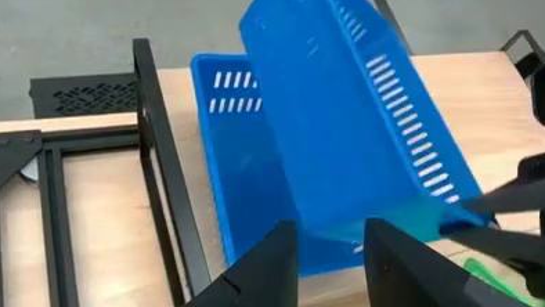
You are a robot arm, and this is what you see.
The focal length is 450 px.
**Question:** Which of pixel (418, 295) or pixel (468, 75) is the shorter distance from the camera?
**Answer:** pixel (418, 295)

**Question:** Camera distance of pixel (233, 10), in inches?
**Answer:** 71.8 inches

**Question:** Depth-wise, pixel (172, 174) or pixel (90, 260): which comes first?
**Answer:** pixel (172, 174)

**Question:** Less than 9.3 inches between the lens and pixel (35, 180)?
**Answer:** no

